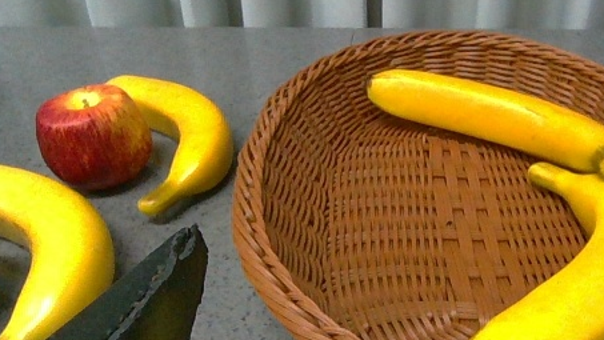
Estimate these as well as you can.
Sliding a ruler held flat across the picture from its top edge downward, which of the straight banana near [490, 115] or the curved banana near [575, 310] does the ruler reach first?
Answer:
the straight banana
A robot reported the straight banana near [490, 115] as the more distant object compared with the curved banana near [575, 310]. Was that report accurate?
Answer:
yes
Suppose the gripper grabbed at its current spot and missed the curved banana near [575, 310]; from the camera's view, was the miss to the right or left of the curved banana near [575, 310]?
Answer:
left
